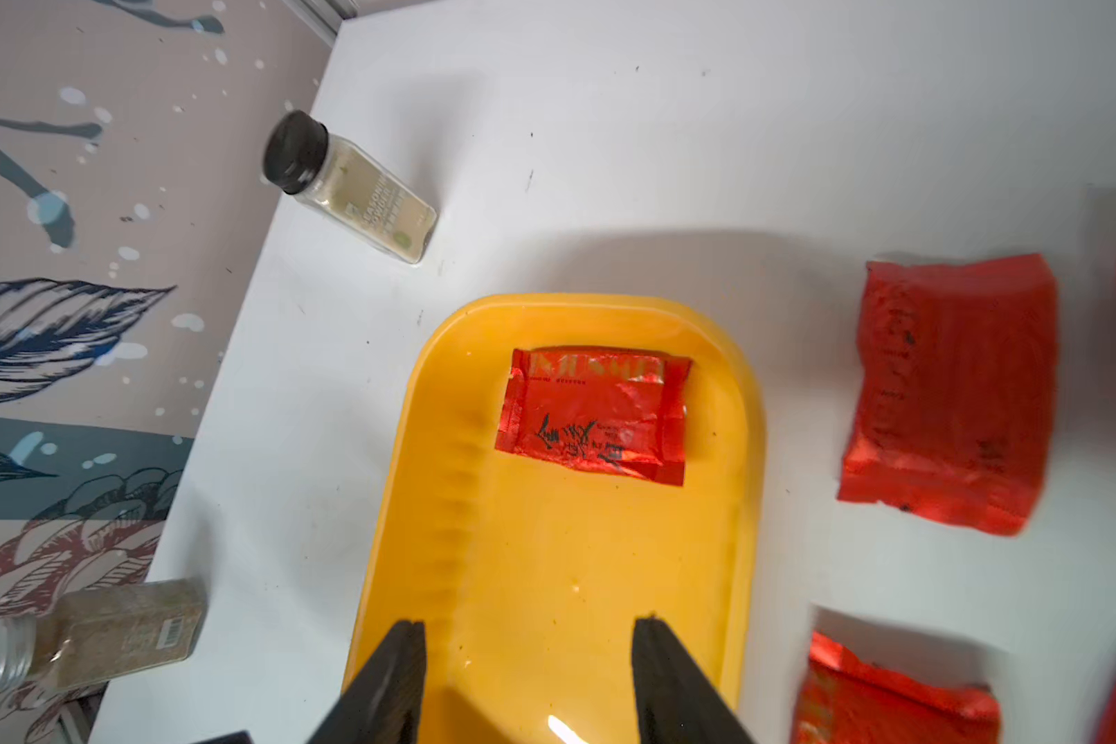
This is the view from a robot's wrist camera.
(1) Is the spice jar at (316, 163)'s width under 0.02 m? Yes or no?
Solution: no
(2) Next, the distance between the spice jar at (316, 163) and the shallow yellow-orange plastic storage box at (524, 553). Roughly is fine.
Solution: About 0.23 m apart.
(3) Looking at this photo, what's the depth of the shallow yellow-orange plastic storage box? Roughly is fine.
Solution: Depth: 0.25 m.
